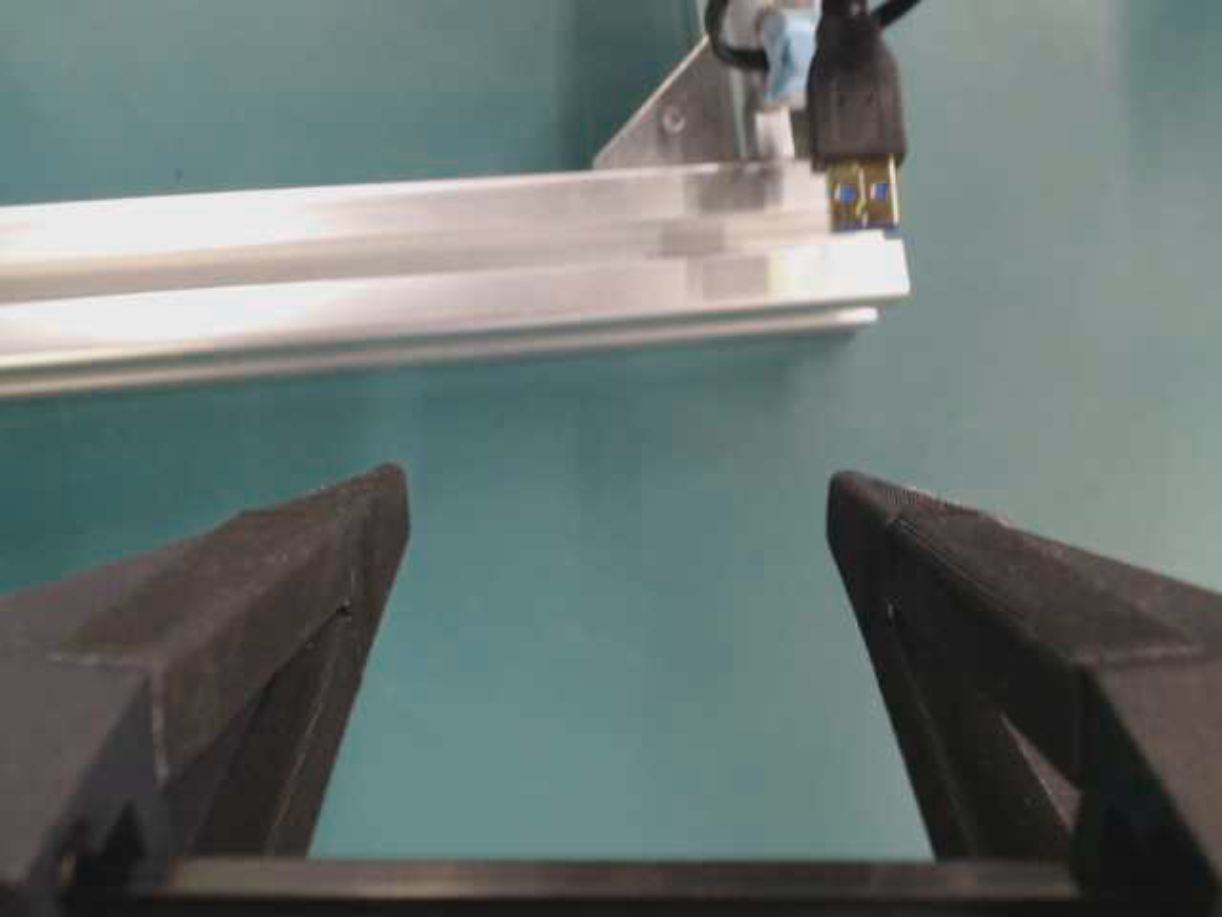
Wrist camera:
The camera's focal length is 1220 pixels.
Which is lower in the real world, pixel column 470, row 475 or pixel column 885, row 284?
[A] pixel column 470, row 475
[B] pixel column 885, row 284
[A] pixel column 470, row 475
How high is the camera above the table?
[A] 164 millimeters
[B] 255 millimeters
[B] 255 millimeters
